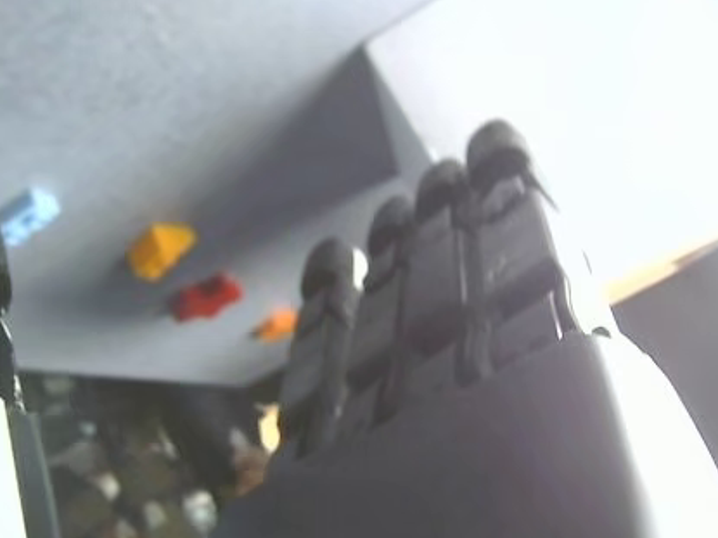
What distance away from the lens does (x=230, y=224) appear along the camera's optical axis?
408 mm

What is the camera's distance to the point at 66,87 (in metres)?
0.238

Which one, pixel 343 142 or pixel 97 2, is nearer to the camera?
pixel 97 2

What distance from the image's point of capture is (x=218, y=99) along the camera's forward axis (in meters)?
0.290

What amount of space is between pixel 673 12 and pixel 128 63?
242mm

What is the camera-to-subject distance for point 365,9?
0.285 metres

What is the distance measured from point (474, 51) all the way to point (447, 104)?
2.9cm

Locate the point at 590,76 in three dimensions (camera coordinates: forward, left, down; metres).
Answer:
(0.275, -0.105, -0.086)

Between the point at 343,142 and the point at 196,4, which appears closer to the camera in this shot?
the point at 196,4

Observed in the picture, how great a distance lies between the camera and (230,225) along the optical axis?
0.411 metres

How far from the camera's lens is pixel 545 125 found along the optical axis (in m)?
0.272

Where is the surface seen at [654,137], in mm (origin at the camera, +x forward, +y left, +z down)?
(262, -128, -56)

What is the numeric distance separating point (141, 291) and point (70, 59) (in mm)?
237

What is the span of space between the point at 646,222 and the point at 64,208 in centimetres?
28.6

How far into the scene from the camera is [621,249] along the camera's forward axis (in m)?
0.251

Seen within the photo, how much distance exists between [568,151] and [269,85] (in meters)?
0.149

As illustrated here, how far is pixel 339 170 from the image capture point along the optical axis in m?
0.413

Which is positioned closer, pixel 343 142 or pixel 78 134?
pixel 78 134

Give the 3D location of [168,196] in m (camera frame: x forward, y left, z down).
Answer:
(0.342, 0.114, -0.043)

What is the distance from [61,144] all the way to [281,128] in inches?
4.69

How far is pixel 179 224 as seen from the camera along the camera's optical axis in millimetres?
375
